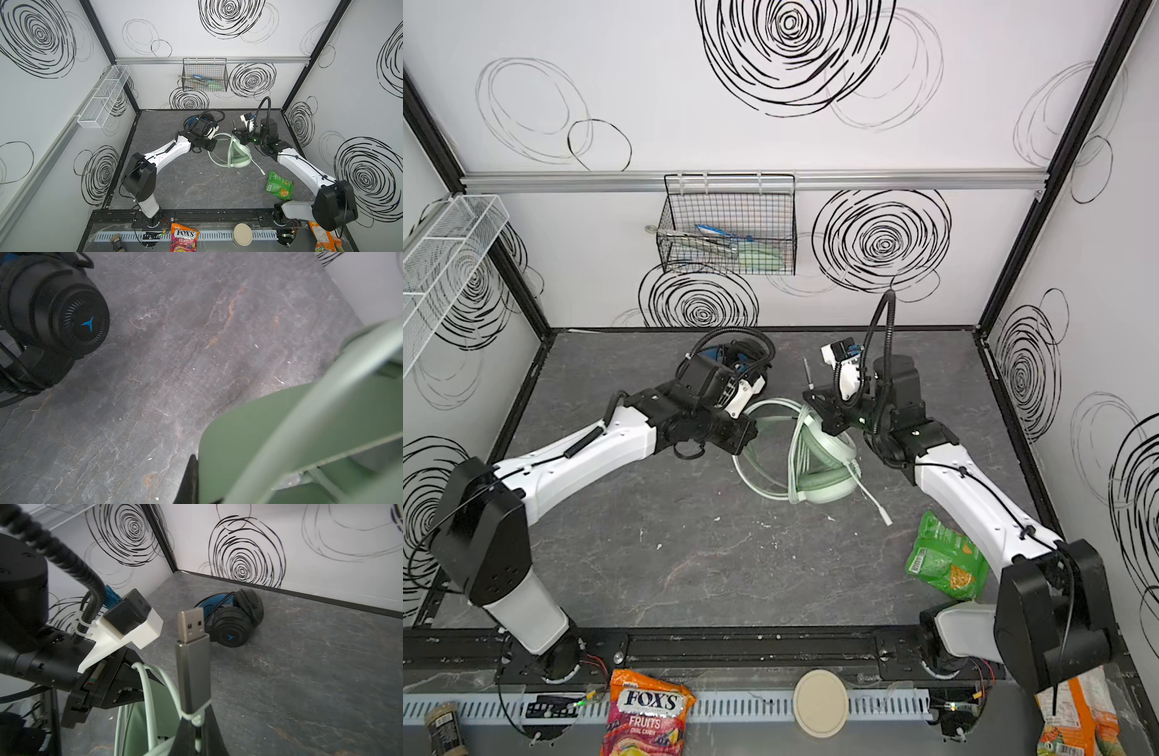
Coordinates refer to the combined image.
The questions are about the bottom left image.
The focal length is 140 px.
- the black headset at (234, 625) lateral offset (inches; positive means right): +3
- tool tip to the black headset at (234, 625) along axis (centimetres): 23
